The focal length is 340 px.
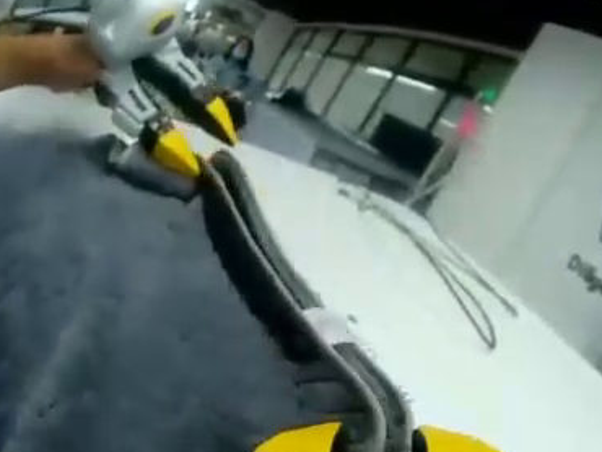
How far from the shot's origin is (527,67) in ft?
6.983

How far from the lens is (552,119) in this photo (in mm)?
1932

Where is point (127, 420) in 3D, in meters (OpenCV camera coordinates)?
(-0.068, 0.067, 0.101)

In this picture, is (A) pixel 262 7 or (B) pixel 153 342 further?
(A) pixel 262 7

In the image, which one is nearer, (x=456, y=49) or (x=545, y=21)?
(x=545, y=21)

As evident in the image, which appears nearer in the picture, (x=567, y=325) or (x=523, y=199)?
(x=567, y=325)

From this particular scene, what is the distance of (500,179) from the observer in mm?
2196

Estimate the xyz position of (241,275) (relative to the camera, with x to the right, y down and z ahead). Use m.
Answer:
(-0.038, 0.031, 0.218)

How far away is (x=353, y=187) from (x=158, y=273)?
2.108 ft

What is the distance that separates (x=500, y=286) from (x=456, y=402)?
54.8cm

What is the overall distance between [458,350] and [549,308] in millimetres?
2197

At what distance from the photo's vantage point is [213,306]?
0.188m

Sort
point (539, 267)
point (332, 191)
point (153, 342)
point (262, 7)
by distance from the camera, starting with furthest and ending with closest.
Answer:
point (262, 7), point (539, 267), point (332, 191), point (153, 342)

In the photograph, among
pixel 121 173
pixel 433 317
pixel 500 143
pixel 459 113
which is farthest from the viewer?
pixel 459 113

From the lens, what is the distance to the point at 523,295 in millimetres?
2018

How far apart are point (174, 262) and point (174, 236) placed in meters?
0.033

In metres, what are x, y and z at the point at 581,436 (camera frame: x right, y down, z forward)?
(0.282, 0.213, 0.217)

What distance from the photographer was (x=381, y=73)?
14.771ft

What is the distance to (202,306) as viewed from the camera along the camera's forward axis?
0.605 feet

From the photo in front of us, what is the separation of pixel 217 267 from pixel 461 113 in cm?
389.1

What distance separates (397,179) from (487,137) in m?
0.791

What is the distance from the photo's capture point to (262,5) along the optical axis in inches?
208.57

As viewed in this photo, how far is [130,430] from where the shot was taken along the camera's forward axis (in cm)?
9.8
